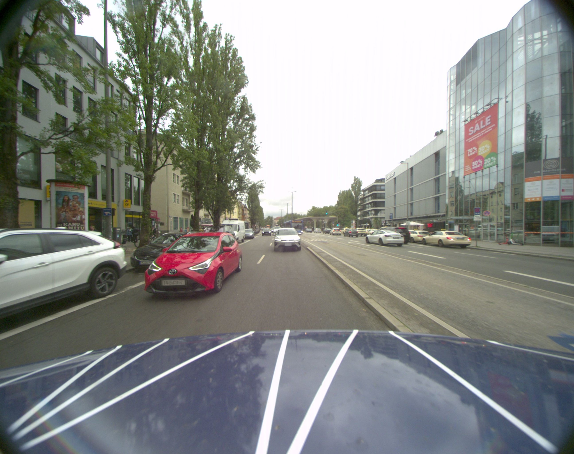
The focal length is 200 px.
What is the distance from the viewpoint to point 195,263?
4674mm

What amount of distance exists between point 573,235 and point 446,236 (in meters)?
11.8

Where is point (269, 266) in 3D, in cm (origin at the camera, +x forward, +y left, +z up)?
(877, 82, -161)

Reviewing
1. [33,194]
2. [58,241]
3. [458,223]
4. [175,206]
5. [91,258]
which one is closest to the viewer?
[58,241]

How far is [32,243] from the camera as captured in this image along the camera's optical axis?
361cm

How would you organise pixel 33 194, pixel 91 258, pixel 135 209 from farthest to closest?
pixel 135 209 → pixel 33 194 → pixel 91 258

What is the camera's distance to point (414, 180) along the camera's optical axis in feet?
171

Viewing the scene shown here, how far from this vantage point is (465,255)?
11801mm

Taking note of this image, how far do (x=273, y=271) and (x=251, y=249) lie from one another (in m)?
8.23

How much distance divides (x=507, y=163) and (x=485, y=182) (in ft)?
27.1

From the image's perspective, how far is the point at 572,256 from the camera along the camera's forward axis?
1175 centimetres

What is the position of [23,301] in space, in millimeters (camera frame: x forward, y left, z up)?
(3328, 4367, -1196)

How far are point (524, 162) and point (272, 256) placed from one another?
2591cm

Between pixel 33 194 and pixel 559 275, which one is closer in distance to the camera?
pixel 559 275

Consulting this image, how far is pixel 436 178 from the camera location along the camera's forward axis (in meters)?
43.8

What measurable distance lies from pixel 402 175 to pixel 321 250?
5878cm

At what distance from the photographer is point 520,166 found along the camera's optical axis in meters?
19.4

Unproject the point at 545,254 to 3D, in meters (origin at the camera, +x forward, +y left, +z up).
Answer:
(12.34, -15.75, -1.55)

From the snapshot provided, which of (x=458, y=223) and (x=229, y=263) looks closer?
(x=229, y=263)

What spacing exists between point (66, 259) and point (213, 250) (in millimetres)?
3041

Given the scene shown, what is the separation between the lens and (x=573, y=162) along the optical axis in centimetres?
1762

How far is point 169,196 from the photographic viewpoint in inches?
1444

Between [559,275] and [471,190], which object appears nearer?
[559,275]
